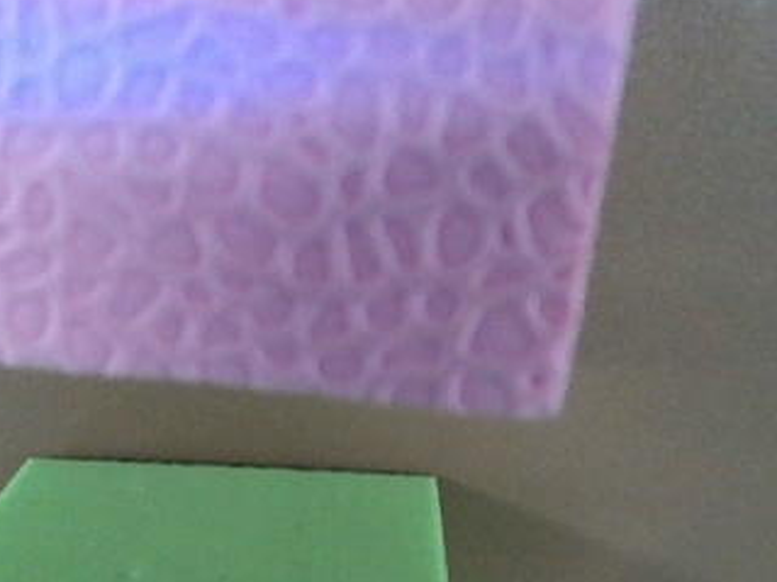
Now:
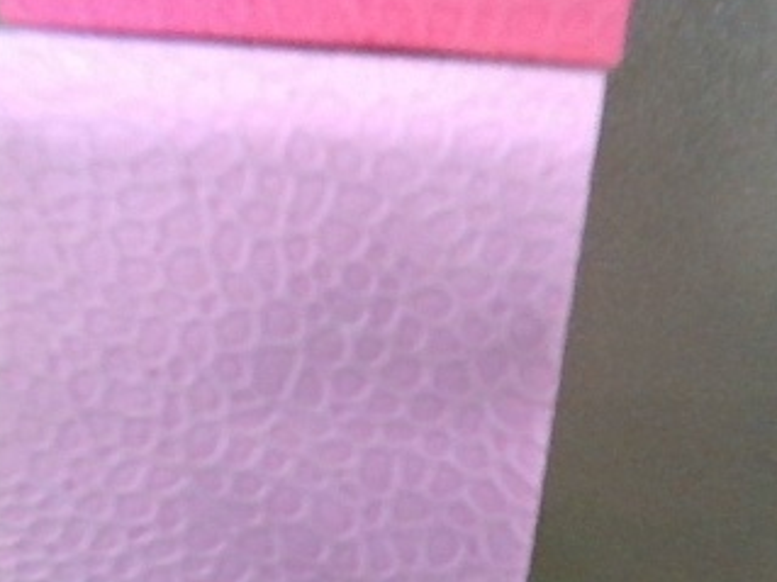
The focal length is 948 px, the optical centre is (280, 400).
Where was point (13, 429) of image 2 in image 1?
moved
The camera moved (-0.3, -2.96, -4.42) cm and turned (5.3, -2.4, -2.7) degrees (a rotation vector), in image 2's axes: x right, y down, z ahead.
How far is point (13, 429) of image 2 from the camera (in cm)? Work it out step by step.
Same point in image 1: it moved, so can't triangulate
Estimated depth ≈ 10.8 cm
